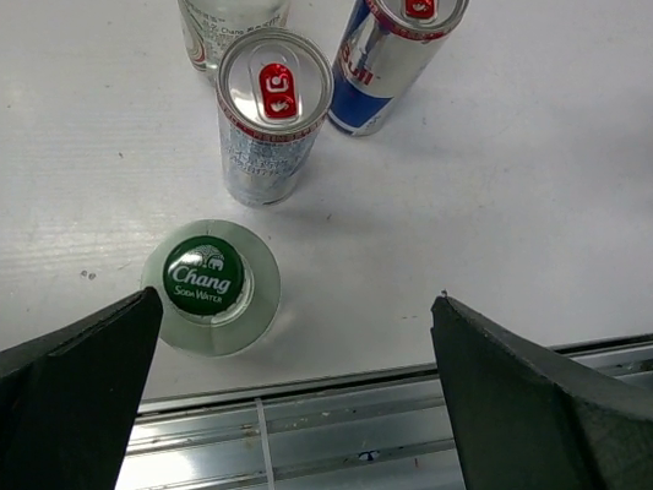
Query: Tell me if the spot at pixel x=332, y=374 is beyond 10 cm from the camera. Answer yes or no.
Result: yes
Query: Tell me if the spot at pixel x=66, y=461 is beyond 14 cm from the camera. Answer yes or no.
Result: no
Query: Tell me if the spot at pixel x=607, y=5 is beyond 20 cm from the camera. Answer yes or no.
Result: yes
Query: Tell me if the spot at pixel x=12, y=164 is beyond 13 cm from the camera. Answer yes or no.
Result: yes
Query: Tell me if the spot at pixel x=181, y=249 is beyond 40 cm from the camera. Answer yes or no.
Result: no
Query: Tell me if the spot at pixel x=419, y=27 is beyond 40 cm from the camera. Answer yes or no.
Result: no
Query: How far back from the lens is the spot at pixel x=76, y=238 (centimeters)?
Result: about 30.9 cm
